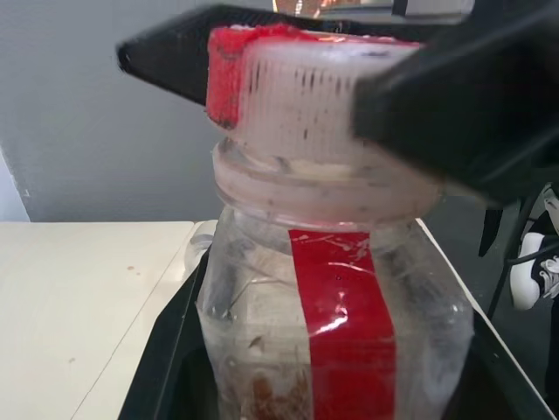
How far is the spot at column 31, row 157 from me, looking through this camera?
A. 66.5 cm B. 306.9 cm C. 142.9 cm
A. 66.5 cm
How far is the spot at column 359, row 143 from me, looking through this camera?
A. 6.3 cm B. 2.1 cm C. 3.6 cm D. 11.1 cm
A. 6.3 cm
How far is the spot at column 91, row 381 from me, looking through this camera?
A. 16.4 cm B. 31.8 cm C. 61.6 cm
B. 31.8 cm
